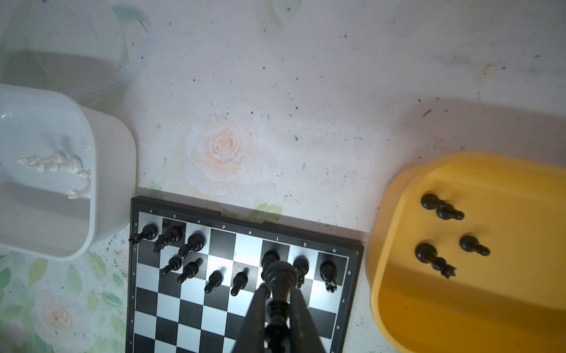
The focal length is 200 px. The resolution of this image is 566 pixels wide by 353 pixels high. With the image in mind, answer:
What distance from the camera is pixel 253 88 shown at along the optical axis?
22.6 cm

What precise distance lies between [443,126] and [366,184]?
0.301 feet

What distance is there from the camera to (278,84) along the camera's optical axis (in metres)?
0.221

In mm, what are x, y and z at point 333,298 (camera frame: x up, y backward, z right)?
(-118, -222, 63)

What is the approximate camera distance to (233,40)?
223 millimetres

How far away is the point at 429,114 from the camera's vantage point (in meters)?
0.202

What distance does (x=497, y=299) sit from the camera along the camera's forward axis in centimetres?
20.9

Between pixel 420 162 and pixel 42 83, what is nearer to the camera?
pixel 420 162

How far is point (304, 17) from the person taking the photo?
0.688ft

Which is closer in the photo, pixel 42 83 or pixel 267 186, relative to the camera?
pixel 267 186

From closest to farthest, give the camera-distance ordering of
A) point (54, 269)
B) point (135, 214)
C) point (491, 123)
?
point (491, 123), point (135, 214), point (54, 269)

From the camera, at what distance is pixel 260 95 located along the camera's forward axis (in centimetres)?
22.5

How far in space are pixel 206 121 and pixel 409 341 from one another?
292mm

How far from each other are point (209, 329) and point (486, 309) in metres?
0.317

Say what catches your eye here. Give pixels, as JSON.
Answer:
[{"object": "yellow tray", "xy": [398, 199]}]

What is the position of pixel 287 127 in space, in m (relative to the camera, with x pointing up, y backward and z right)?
(0.063, -0.225, 0.011)

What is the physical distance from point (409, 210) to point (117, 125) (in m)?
0.341

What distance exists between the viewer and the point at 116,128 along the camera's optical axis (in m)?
0.226
